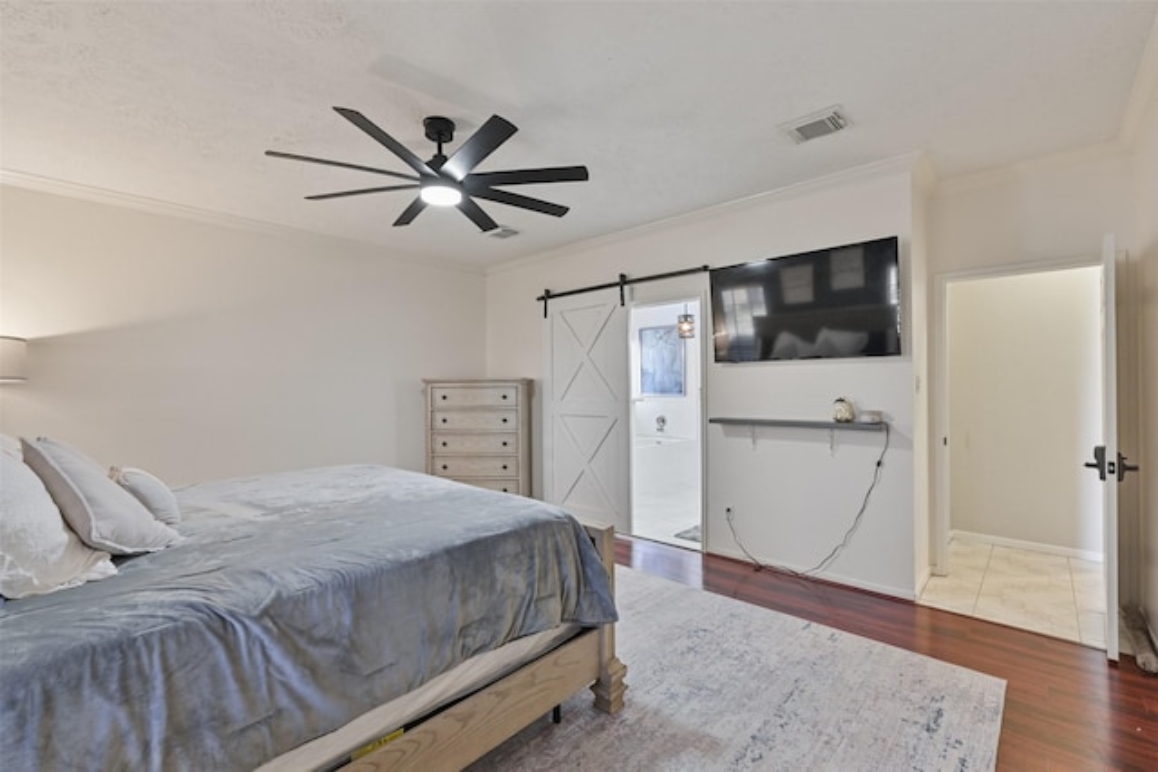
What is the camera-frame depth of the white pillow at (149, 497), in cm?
200.2
